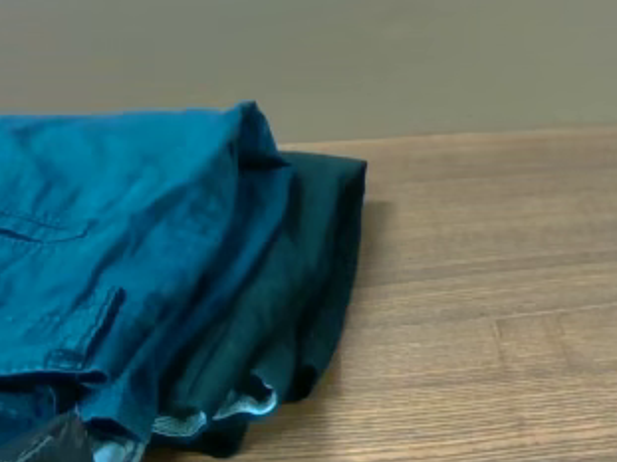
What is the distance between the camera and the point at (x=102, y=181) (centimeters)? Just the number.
34.8
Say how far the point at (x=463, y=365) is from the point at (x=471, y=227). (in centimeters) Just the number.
14.3
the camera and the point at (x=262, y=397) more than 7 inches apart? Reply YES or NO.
YES
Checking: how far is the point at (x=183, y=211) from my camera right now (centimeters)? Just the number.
32.2
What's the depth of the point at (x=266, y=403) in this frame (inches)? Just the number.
11.4
